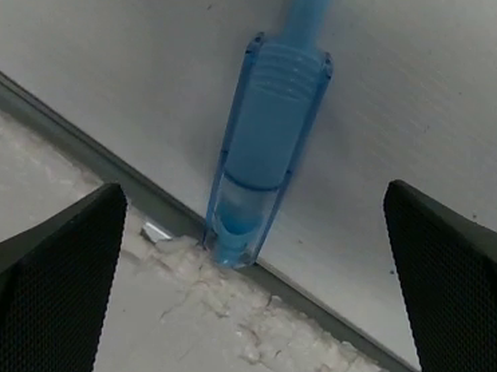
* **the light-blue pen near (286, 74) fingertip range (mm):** 33
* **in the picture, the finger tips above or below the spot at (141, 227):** above
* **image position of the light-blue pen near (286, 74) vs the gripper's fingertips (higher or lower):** higher
